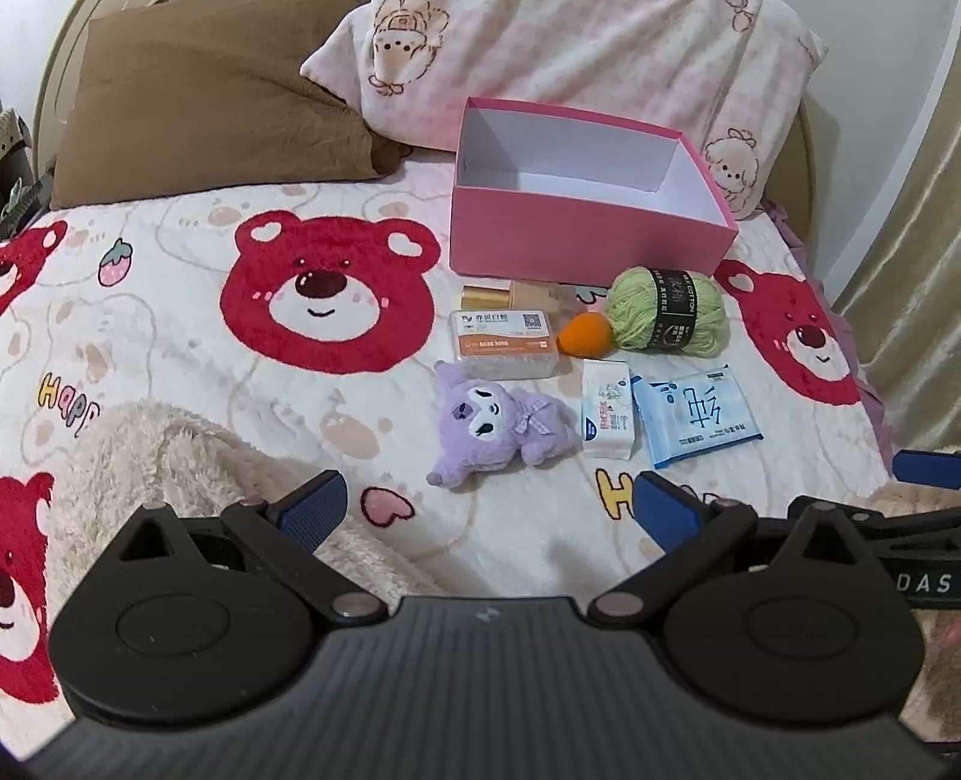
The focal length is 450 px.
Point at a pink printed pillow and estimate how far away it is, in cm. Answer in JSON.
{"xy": [405, 63], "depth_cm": 43.8}
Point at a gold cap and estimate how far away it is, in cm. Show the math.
Pixel: (475, 299)
Edge pixels: (461, 297), (509, 300)
Apparent size = sqrt((509 - 461)**2 + (300 - 297)**2) = 48 px
Physical size ~ 4.5 cm
Distance = focal length * physical size / apparent size = 450 * 4.5 / 48 = 42.2 cm
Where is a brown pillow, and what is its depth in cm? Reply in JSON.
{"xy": [191, 93], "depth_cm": 42.5}
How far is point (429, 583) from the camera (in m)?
0.223
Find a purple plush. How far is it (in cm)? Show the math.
Pixel: (485, 420)
Edge pixels: (439, 424), (577, 433)
Apparent size = sqrt((577 - 439)**2 + (433 - 424)**2) = 138 px
Physical size ~ 10.8 cm
Distance = focal length * physical size / apparent size = 450 * 10.8 / 138 = 35.2 cm
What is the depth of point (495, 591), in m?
0.279
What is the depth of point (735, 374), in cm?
41.3
